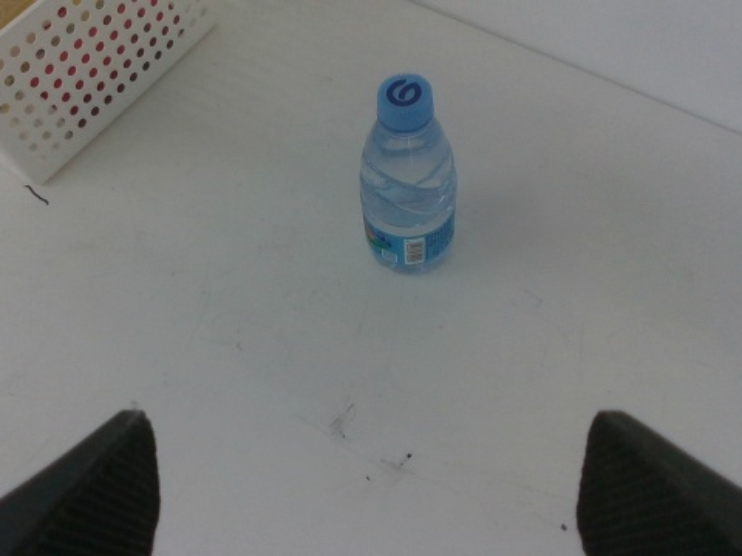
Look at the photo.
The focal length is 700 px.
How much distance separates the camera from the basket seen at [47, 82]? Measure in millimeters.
544 mm.
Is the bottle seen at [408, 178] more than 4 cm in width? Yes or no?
Yes.
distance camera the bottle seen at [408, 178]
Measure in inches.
17 in.
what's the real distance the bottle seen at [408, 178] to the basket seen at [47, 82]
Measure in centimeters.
30 cm.
